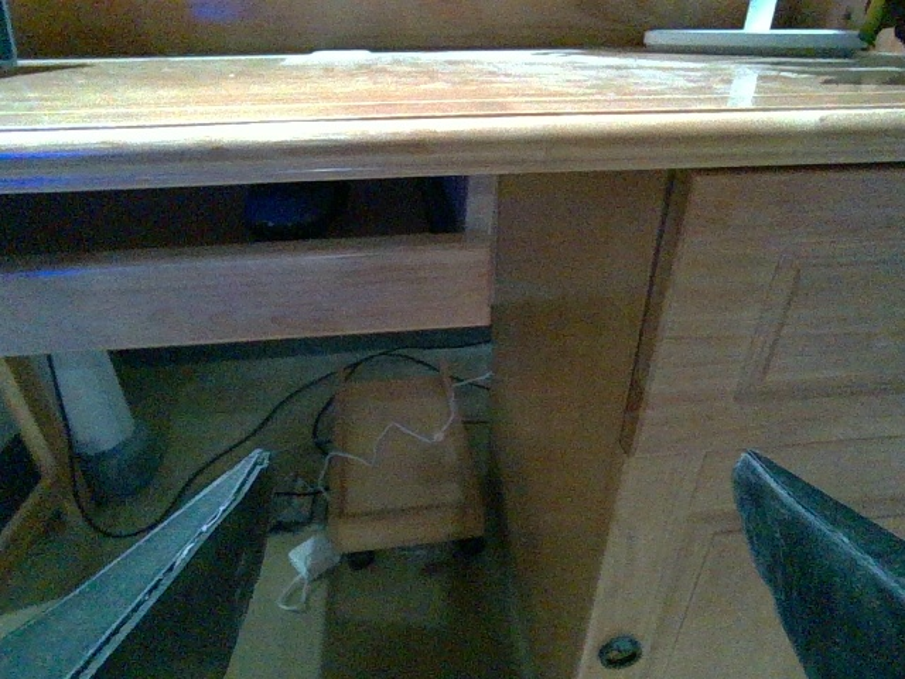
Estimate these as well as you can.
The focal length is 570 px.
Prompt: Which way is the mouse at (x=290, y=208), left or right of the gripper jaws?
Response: left

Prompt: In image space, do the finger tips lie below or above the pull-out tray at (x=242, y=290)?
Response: below

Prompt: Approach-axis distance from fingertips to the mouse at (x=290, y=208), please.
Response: 21.6 centimetres

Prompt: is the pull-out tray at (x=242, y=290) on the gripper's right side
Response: no

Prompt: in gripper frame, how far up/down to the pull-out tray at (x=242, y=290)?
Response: 5.0 centimetres down

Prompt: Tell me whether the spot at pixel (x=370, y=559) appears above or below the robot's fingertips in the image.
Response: below

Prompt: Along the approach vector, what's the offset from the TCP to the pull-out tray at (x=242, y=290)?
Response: 18.9 centimetres

